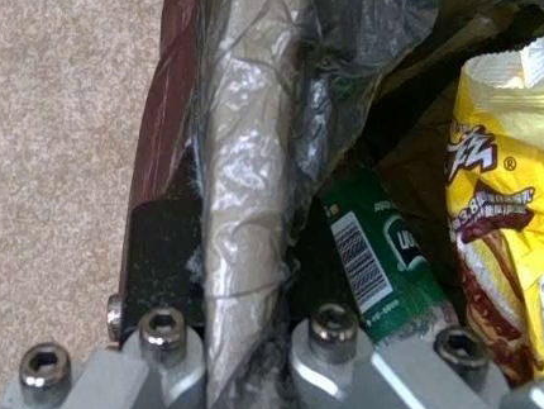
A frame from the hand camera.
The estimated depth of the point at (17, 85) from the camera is 46.2 cm.
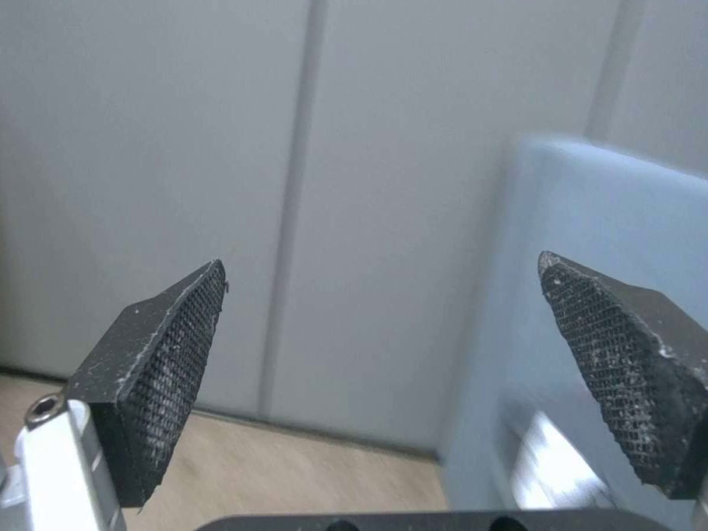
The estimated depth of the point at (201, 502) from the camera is 62.7 cm.
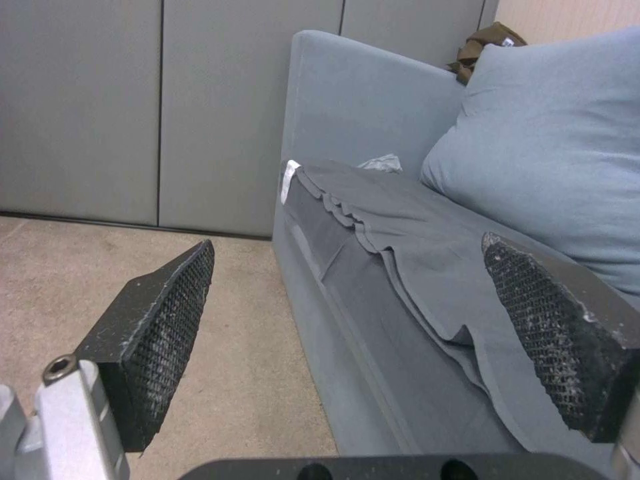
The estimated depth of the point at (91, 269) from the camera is 83.7 cm.
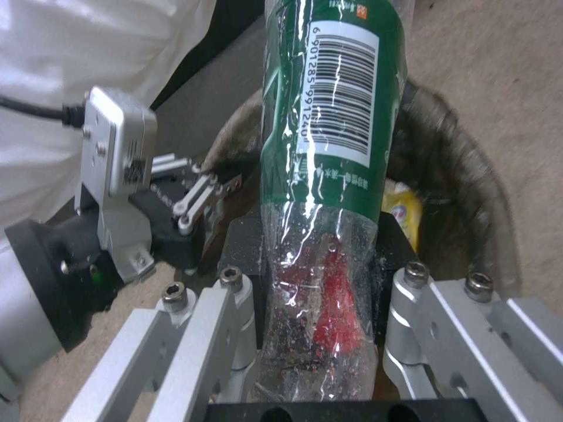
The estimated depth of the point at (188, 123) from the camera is 71.9 cm.
